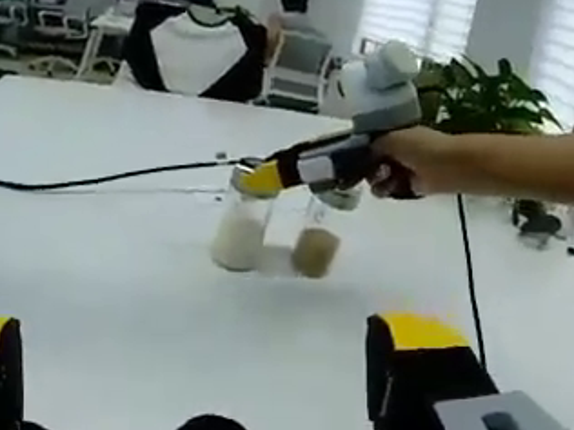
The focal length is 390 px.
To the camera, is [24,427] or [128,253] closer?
[24,427]

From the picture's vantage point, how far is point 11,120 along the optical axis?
57.4 cm

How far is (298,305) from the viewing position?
420 millimetres

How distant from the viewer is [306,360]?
354 millimetres

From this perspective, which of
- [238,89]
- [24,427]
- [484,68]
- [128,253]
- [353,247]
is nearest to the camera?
[24,427]

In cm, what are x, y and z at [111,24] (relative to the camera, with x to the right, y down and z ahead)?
(-142.6, -159.0, 265.9)

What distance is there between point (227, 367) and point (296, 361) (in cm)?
6.8

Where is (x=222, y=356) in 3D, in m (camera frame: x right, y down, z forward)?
(-0.052, 0.129, 0.326)

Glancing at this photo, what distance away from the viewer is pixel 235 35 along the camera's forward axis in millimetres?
1125

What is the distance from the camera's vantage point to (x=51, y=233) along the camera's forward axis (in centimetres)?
37.7

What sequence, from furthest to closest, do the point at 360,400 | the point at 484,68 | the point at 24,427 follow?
the point at 484,68 > the point at 360,400 > the point at 24,427

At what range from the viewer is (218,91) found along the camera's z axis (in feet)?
3.713

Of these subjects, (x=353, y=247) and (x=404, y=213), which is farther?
(x=404, y=213)

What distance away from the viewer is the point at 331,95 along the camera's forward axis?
10.288 feet

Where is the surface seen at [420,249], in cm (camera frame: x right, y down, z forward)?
(22.9, 6.3, 62.4)

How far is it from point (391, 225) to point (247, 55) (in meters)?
0.762

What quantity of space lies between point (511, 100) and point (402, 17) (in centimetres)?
304.3

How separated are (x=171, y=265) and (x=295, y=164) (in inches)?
7.11

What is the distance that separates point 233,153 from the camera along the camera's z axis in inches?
29.67

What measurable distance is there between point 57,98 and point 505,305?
1003 millimetres

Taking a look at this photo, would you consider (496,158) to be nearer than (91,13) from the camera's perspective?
Yes

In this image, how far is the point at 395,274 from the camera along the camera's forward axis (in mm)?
533

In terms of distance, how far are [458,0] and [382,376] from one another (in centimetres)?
345.9
